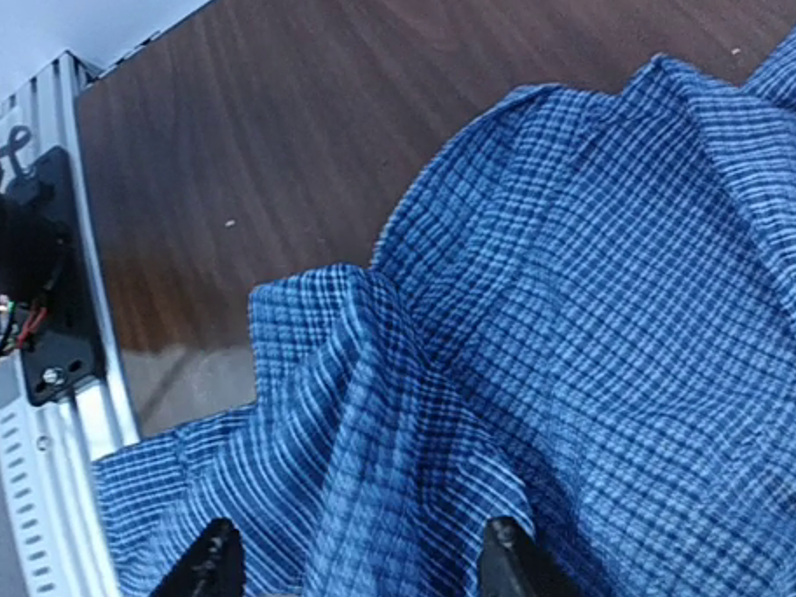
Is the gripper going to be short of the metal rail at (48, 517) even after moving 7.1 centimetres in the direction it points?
yes
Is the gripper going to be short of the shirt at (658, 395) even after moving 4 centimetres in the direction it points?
yes
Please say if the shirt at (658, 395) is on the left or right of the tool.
right
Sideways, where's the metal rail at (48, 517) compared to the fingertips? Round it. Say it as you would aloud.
left by twenty centimetres
